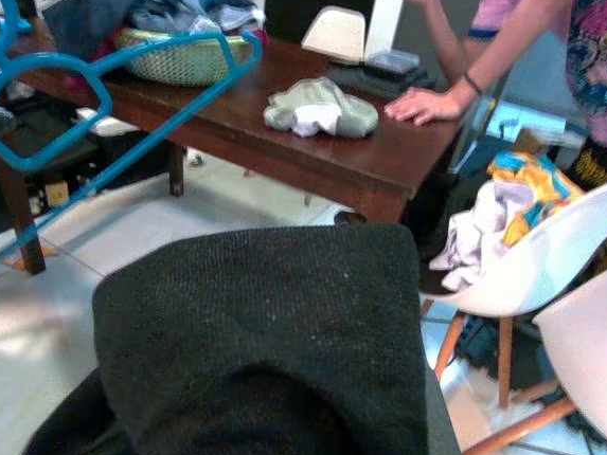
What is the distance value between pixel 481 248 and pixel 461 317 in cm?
24.2

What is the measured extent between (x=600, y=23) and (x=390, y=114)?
421mm

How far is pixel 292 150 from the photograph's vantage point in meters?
0.64

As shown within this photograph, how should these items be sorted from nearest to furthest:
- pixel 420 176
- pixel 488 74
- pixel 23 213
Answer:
1. pixel 420 176
2. pixel 488 74
3. pixel 23 213

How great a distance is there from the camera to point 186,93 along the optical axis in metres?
0.75

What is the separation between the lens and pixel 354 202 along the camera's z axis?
627mm

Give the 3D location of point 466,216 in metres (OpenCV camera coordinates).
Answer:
(0.287, -0.020, 0.755)

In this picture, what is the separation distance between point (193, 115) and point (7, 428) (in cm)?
81.4

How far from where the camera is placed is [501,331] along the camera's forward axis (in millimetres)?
1042

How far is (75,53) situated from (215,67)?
231mm

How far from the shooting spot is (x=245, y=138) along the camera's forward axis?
0.66 meters

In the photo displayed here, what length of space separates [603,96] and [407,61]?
1.348ft

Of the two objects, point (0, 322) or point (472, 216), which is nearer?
point (472, 216)

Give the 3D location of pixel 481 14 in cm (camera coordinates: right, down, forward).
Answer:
(46.0, -55.1, 110.4)

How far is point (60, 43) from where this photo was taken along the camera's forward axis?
707mm

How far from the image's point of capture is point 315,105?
698 mm

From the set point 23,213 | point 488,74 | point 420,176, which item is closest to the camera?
point 420,176

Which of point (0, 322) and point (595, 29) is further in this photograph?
point (0, 322)

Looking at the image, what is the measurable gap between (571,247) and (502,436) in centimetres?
39.1

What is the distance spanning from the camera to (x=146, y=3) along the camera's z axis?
729mm

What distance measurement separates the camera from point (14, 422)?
0.94 m

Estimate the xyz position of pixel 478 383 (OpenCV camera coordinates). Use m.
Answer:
(0.488, 0.436, 1.199)

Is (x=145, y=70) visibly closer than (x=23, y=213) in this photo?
Yes
